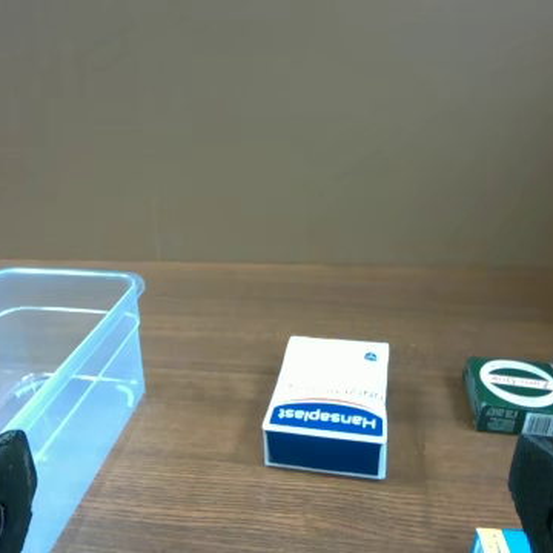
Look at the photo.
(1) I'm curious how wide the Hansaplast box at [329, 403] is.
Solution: About 8 cm, judging by the image.
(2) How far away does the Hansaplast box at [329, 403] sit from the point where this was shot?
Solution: About 33 cm.
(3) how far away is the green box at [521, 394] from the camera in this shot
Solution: About 36 cm from the camera.
